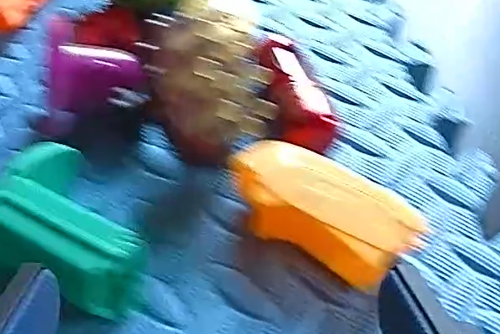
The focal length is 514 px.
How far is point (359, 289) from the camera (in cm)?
17.5
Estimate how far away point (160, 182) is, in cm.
22.0
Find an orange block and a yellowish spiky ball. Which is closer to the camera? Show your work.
Orange block: at (325, 214), depth ≈ 17.0 cm
Yellowish spiky ball: at (212, 64), depth ≈ 19.7 cm
Depths: 17.0 < 19.7
Closer: orange block
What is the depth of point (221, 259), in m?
0.190
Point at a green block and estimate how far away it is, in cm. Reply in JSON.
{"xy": [45, 223], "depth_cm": 16.5}
